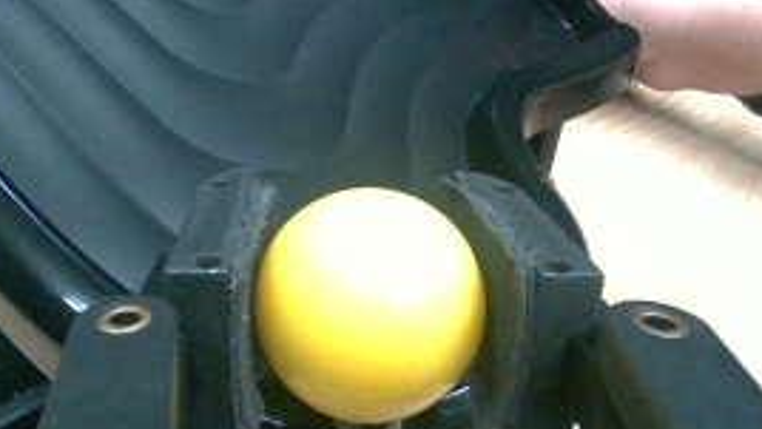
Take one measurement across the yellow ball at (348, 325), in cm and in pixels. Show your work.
True size ≈ 3.3 cm
Opposite edges: (287, 387), (450, 224)
Size in pixels = √((450 − 287)² + (387 − 224)²) = 231 px
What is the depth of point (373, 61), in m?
0.20
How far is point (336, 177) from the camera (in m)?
0.16
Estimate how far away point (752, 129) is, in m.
0.41
